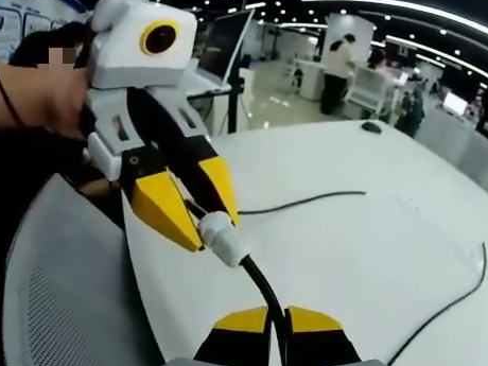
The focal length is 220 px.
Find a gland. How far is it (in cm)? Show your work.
Position in the image: (219, 236)
Endpoints: (208, 213), (235, 266)
Size in the image = √((235 - 208)² + (266 - 213)²) = 59 px
Real size ≈ 3.3 cm
Distance = focal length · real size / size in the image = 220 · 3.3 / 59 = 12.3 cm
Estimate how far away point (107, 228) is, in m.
0.297
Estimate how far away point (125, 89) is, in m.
0.125
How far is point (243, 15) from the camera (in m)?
0.463
